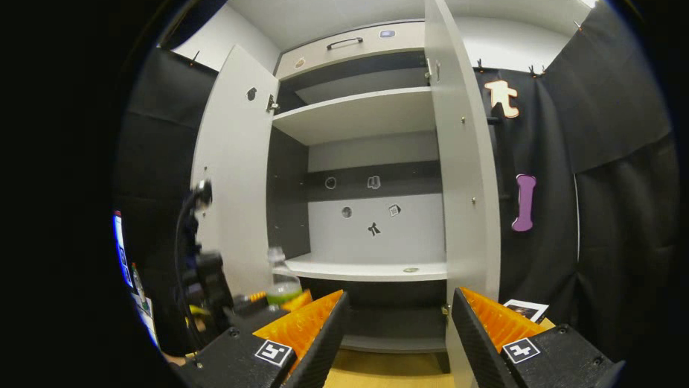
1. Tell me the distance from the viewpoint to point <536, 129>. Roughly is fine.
72 centimetres
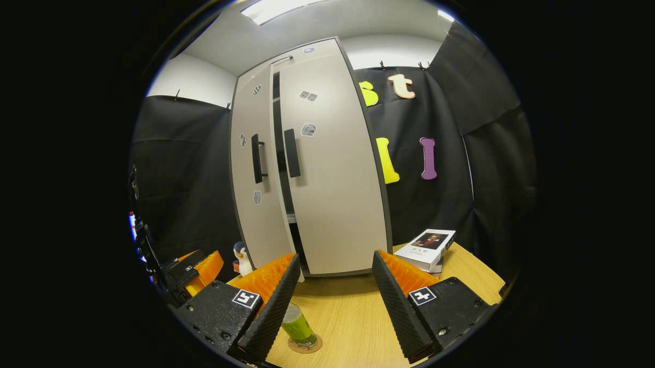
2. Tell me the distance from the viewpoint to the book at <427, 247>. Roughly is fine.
42 centimetres
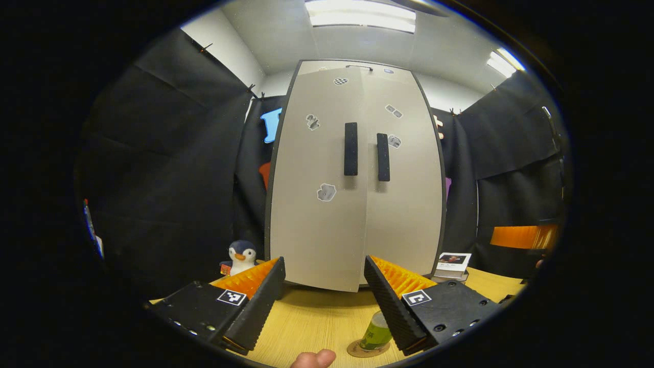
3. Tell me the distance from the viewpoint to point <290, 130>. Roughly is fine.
43 centimetres
